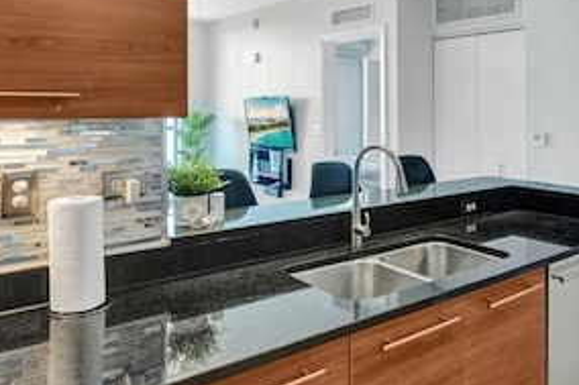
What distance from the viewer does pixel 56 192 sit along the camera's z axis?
176 centimetres

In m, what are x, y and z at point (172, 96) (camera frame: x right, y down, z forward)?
(-0.32, -0.28, 1.59)

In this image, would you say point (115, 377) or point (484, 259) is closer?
point (115, 377)

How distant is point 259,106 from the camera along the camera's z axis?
6.96 metres

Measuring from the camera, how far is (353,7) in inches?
213

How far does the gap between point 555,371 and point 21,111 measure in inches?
80.4

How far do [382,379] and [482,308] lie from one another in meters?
0.45

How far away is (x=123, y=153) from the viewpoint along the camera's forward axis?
1850mm

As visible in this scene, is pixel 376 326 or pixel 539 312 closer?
pixel 376 326

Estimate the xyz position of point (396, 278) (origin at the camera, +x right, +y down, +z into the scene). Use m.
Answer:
(0.44, 0.33, 2.19)

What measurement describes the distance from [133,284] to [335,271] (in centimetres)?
71

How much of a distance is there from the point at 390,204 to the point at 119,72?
1.30 meters

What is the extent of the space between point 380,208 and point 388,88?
306cm

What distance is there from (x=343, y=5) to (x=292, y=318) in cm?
467

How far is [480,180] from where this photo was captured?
3110 millimetres

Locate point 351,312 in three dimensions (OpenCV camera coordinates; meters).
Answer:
(0.19, 0.33, 1.57)

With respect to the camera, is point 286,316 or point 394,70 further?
point 394,70

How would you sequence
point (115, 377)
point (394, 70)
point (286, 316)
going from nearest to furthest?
point (115, 377) < point (286, 316) < point (394, 70)

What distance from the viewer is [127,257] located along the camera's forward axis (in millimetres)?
1827

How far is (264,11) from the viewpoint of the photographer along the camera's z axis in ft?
22.5

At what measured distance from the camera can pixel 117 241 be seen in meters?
1.86

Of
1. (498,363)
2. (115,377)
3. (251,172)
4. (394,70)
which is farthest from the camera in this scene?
(251,172)

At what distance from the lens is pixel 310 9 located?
603 centimetres
